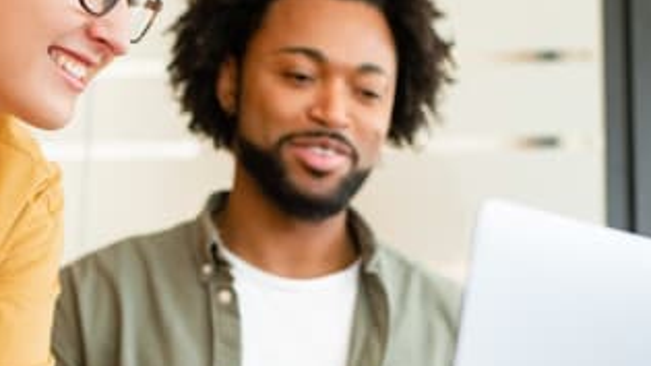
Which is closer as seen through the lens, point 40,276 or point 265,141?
point 40,276

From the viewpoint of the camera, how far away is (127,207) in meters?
2.32

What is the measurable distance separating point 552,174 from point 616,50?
228mm

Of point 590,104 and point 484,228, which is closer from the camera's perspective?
point 484,228

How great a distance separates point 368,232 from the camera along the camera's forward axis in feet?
7.12

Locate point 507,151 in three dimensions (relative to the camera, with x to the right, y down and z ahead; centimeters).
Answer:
(31, -5, 228)

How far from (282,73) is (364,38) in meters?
0.15

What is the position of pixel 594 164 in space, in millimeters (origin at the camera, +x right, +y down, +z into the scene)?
(441, -30, 2242)

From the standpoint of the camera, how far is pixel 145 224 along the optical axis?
232 centimetres

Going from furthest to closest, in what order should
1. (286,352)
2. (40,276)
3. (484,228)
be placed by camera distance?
(286,352) > (40,276) > (484,228)

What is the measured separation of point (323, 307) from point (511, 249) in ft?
4.23

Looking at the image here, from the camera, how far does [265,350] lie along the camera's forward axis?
2039 mm

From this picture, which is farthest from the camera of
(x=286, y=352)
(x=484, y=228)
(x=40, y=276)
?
(x=286, y=352)

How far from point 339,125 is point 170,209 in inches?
14.8

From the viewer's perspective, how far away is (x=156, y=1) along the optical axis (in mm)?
1415

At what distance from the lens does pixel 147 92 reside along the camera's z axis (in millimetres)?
2382

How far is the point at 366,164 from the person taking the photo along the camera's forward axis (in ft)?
7.09

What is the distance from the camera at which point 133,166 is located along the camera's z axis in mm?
2344

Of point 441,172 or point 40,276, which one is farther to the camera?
point 441,172

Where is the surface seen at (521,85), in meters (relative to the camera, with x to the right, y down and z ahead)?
(0.33, -0.16, 2.30)

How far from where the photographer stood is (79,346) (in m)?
2.04

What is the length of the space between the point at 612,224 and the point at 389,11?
517 millimetres

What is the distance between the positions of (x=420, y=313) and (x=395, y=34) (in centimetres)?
51
